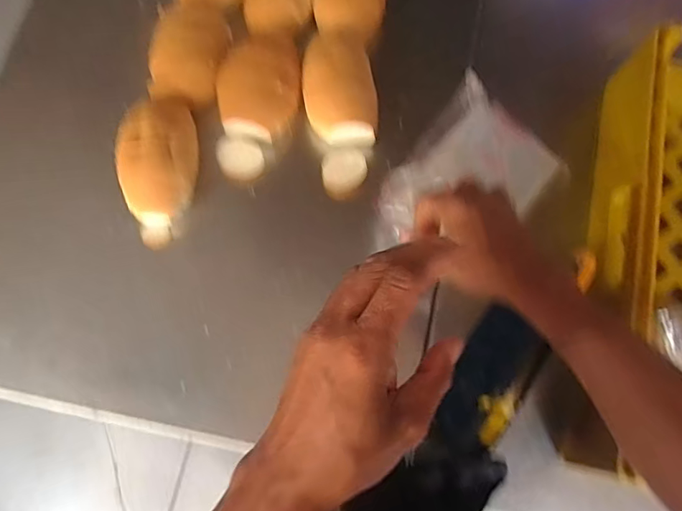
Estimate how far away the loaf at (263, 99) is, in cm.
63.8
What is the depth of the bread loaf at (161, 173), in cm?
60.9
